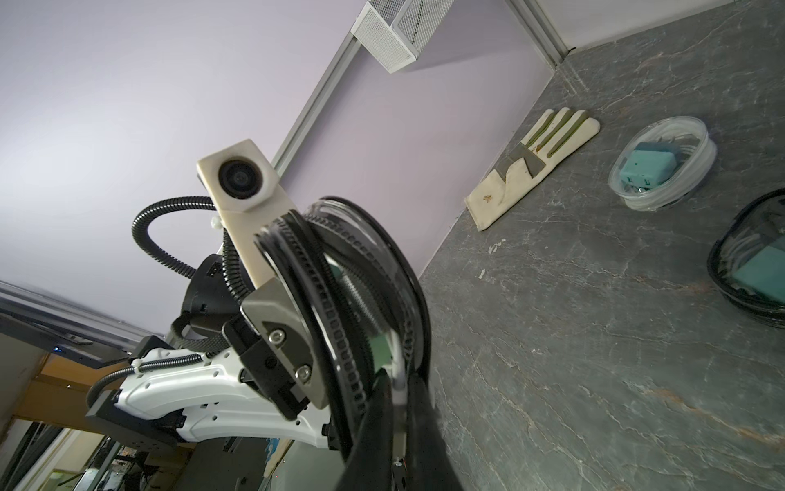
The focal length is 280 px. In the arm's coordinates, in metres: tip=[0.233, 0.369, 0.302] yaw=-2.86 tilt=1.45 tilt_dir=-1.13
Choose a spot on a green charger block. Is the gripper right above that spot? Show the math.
Green charger block: at (650, 166)
Spot straight below the gripper: below the image
Offset right in the image ≈ 0.155 m
Offset up in the image ≈ 0.257 m
Image right, in the arm's axes = (cos(yaw), sin(yaw)) = (cos(-2.86), sin(-2.86)) = (-0.961, -0.278)
Image up, in the arm's axes = (-sin(yaw), cos(yaw)) = (0.278, -0.961)
Move = offset right * image right + offset up * image up = 0.155 * (-0.961, -0.278) + 0.257 * (0.278, -0.961) = (-0.078, -0.290) m
New position = tip + move = (0.233, 0.369) + (-0.078, -0.290) = (0.155, 0.079) m
Distance to move = sqrt((-0.078)^2 + (-0.290)^2) = 0.300 m
Lined up (within 0.02 m)? 0.300 >= 0.02, so no
